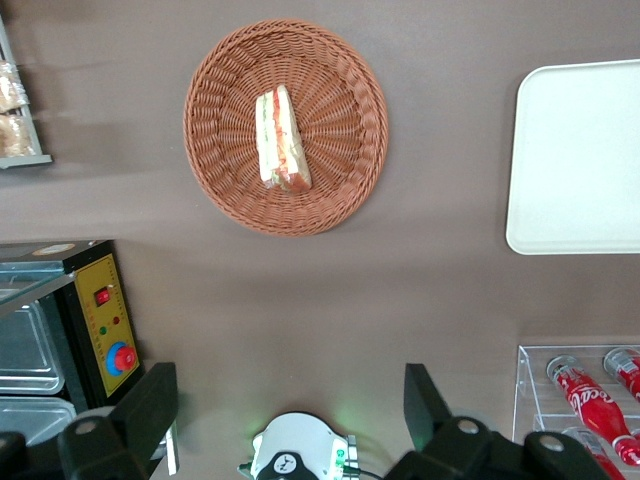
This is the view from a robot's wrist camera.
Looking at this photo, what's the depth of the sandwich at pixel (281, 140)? around 51.0 cm
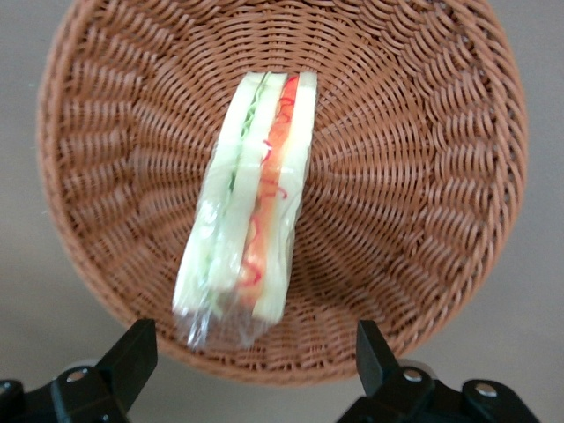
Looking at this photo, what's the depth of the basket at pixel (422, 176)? around 23.4 cm
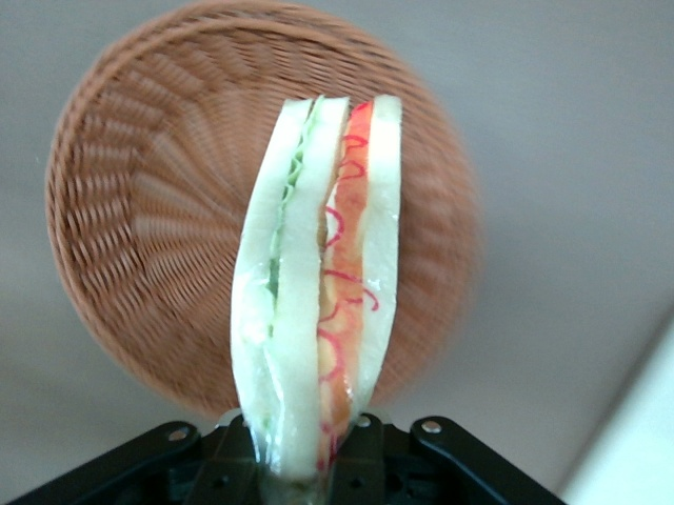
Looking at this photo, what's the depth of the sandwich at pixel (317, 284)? around 11.9 cm
